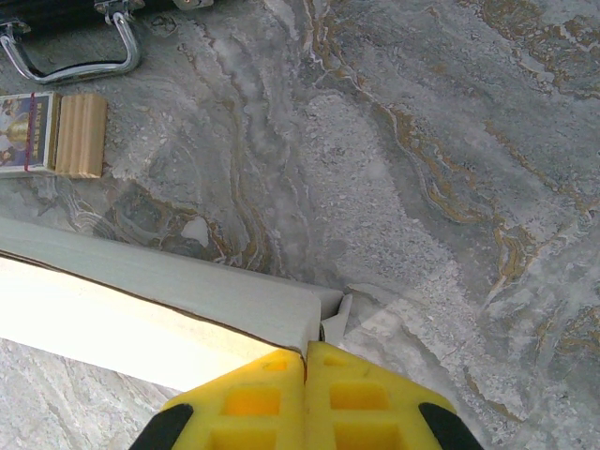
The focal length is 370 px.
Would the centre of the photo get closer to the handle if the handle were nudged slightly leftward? No
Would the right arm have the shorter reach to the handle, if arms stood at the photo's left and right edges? No
